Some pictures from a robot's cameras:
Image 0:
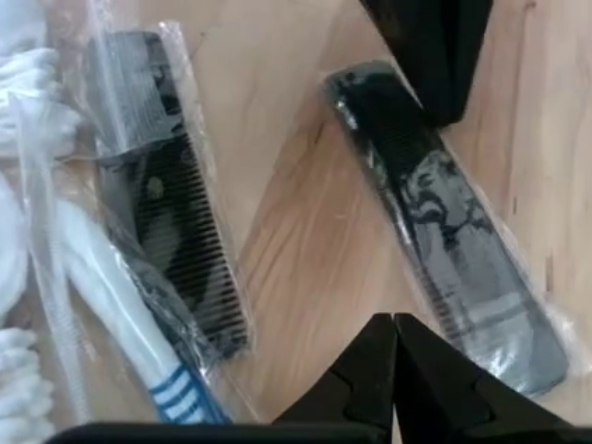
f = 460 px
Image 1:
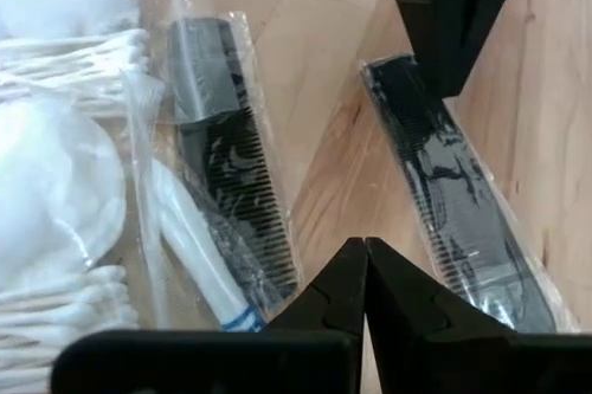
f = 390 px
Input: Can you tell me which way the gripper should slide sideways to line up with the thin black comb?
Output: Right.
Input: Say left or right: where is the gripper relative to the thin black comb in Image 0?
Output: Left.
